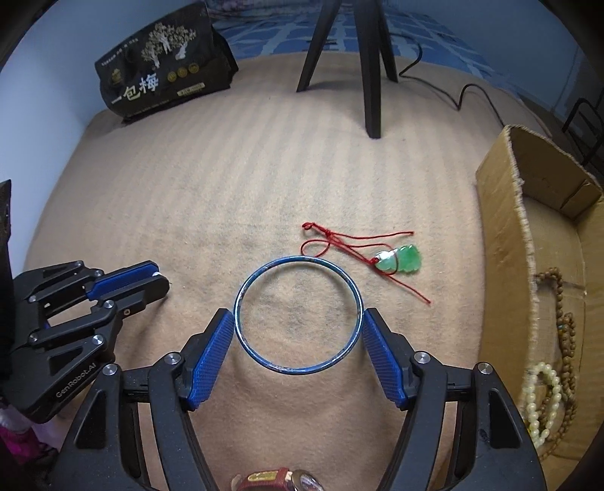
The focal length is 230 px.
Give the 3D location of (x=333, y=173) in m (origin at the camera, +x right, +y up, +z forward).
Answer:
(0.028, 0.060, 0.171)

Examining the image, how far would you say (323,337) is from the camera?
0.415 ft

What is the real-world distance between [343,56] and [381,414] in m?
0.426

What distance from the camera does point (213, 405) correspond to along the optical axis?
118mm

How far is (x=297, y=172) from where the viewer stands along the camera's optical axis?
0.177 meters

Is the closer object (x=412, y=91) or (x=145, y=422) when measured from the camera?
(x=145, y=422)

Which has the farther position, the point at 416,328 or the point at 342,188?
the point at 342,188

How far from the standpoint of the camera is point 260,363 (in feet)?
0.379

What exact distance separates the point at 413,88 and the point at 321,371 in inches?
12.36

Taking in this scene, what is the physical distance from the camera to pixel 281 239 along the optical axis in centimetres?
15.6

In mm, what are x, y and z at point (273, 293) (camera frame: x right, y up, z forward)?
(-14, -26, 141)

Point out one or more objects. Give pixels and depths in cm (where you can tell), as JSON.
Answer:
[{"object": "blue bangle", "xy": [242, 295]}, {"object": "blanket", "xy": [227, 189], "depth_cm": 18.1}]

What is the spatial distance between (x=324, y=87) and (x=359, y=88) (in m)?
0.043

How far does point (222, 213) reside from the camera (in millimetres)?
172

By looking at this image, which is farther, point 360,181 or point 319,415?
point 360,181

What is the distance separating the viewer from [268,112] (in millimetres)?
218

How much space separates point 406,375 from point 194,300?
5.39 inches

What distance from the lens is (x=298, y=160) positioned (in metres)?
0.182
